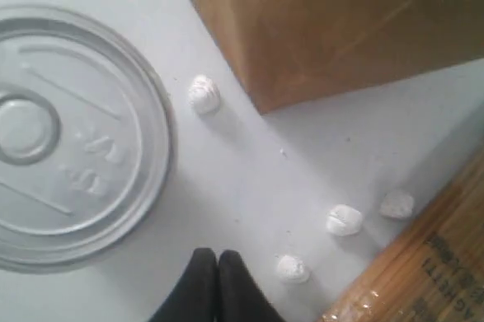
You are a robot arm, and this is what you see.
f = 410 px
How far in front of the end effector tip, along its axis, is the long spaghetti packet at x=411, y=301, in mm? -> 94
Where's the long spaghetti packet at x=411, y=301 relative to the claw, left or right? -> right
